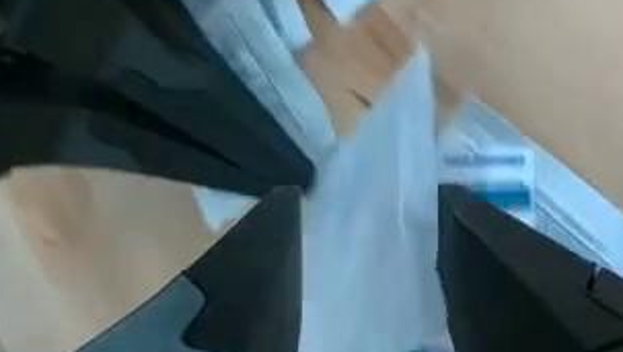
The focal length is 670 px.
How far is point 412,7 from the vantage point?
14.6 centimetres

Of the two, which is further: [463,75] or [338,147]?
[338,147]

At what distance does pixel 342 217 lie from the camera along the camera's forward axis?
0.514 ft

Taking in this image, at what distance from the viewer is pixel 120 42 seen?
0.470 feet

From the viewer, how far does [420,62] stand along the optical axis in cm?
14.5

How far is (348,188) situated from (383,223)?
15 millimetres

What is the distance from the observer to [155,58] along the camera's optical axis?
14.5 centimetres

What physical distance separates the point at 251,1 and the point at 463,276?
10.6 centimetres

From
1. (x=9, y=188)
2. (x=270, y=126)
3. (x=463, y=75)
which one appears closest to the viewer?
(x=463, y=75)

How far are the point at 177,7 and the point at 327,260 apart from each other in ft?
0.23

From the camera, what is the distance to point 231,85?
157 millimetres

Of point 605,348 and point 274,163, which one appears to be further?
point 274,163

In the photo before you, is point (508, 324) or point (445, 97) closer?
point (508, 324)

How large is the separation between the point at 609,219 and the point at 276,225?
0.213 ft

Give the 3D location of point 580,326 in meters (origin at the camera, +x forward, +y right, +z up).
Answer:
(0.067, 0.026, -0.015)

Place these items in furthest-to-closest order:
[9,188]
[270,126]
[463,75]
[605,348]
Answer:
[9,188] → [270,126] → [463,75] → [605,348]

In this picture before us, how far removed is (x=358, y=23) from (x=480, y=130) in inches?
1.57

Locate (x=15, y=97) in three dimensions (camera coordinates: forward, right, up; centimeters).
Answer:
(14.3, -6.3, 1.7)

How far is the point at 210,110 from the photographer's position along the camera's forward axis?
0.497 ft

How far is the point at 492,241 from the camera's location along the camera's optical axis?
8.8 centimetres

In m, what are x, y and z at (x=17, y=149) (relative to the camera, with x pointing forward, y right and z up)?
(0.150, -0.065, 0.006)

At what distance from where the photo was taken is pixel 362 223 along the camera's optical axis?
15.0 cm

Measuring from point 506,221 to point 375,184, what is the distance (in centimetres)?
5.4
